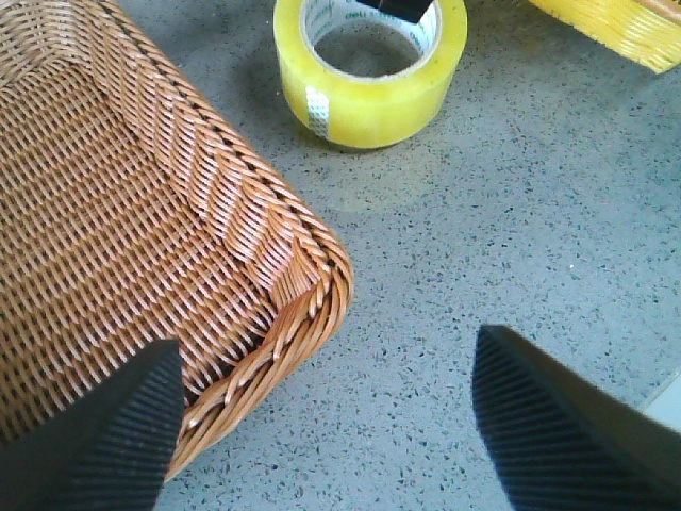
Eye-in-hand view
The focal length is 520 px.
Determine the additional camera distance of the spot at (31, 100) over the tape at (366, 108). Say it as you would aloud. Seventy millimetres
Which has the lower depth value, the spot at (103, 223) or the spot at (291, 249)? The spot at (291, 249)
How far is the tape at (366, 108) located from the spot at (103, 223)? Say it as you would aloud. One hundred seventy millimetres
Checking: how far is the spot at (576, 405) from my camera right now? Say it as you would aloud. Seventy-eight millimetres
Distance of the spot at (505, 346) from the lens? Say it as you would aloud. Ninety-nine millimetres
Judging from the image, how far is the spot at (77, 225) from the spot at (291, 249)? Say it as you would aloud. One hundred forty-three millimetres
